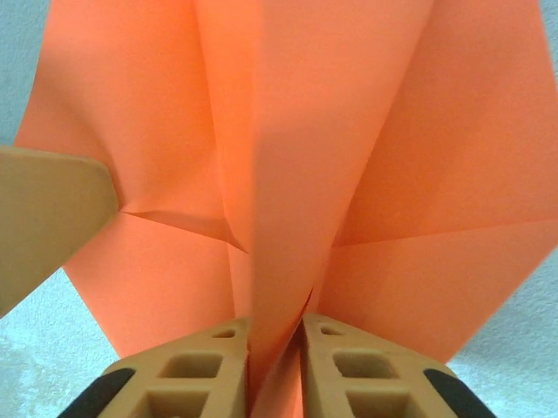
| the spot at <22, 71>/the spot at <353, 333> farther from lens | The spot at <22, 71>. |
| the spot at <238, 370> vs the spot at <434, 266> closest | The spot at <238, 370>. |
| the spot at <460, 345> distance from viewpoint | 0.094 m. |
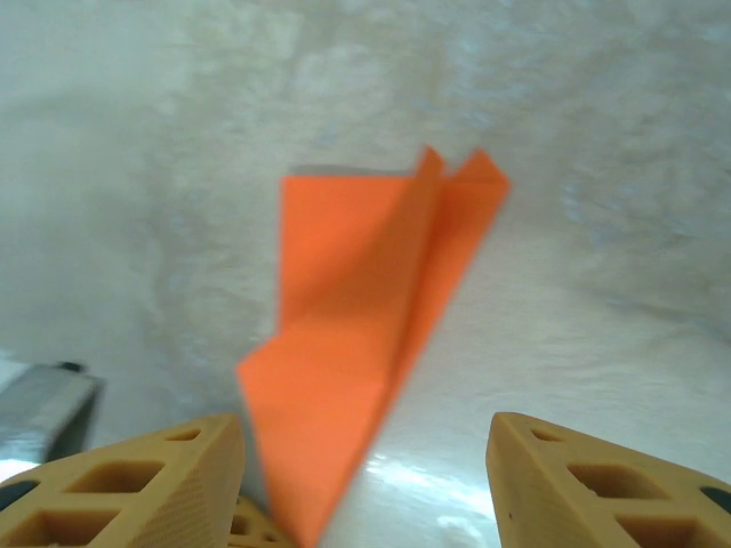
| the spot at <69, 291>/the spot at <93, 498> farther from lens | The spot at <69, 291>. |
| the spot at <72, 29> vs the spot at <404, 109> closest | The spot at <404, 109>. |
| the spot at <207, 501> distance from viewpoint | 0.076 m. |
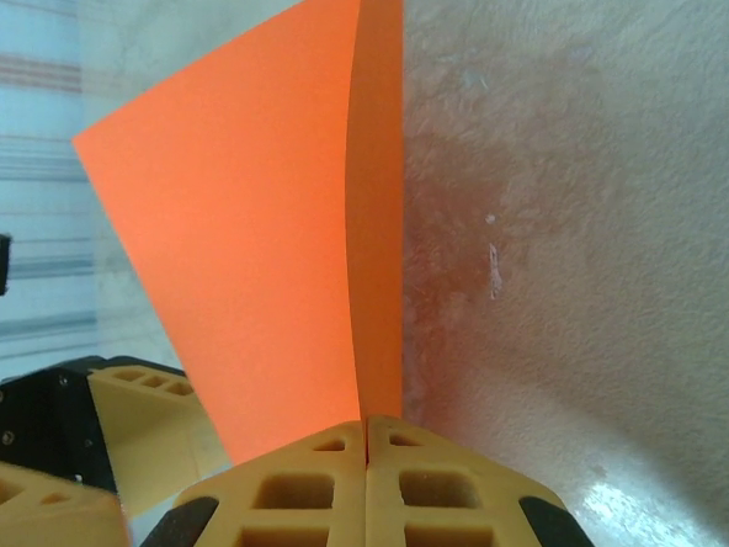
| the spot at <147, 270>/the spot at <685, 270> farther from lens | The spot at <147, 270>. |
| the spot at <366, 311> distance from viewpoint | 0.111 m. |
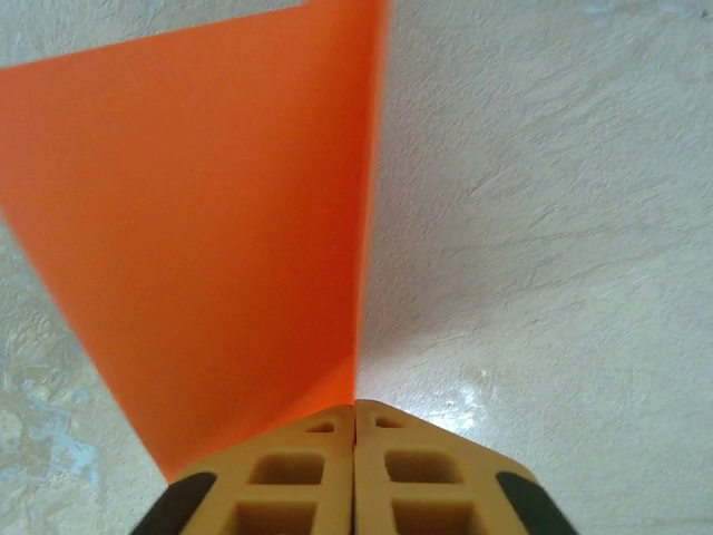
| the spot at <685, 322> distance from viewpoint | 0.114 m. |
